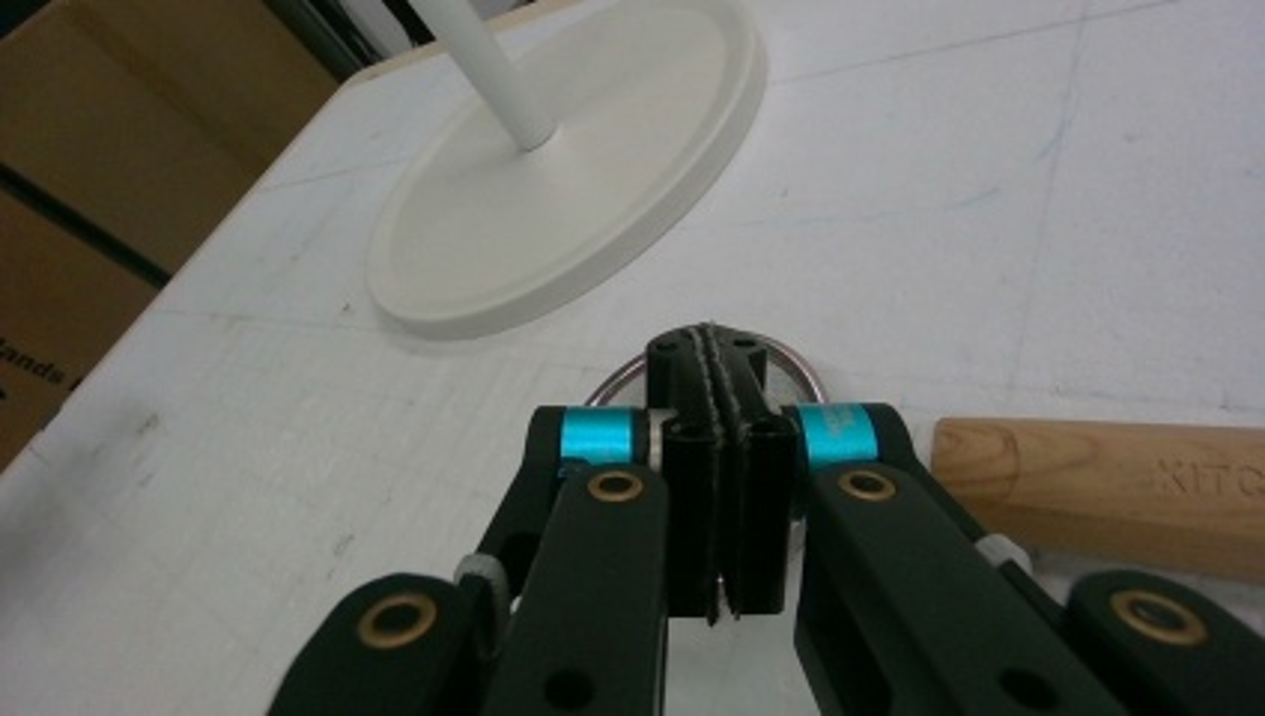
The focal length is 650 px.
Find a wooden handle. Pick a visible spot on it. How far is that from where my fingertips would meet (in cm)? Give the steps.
Where the fingertips would meet: pixel (683, 395), depth ≈ 11.2 cm
Wooden handle: pixel (1141, 493), depth ≈ 9.9 cm
Forward = object depth - fingertip depth = 9.9 - 11.2 = -1.3 cm
Right of the fingertips ≈ 6.9 cm
Down from the fingertips ≈ 1.4 cm
Distance = √(forward² + right² + down²) = √((-1.3)² + 6.9² + 1.4²) = 7.2 cm
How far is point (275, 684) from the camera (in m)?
0.197
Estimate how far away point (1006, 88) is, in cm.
18.3
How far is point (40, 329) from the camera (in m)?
1.509
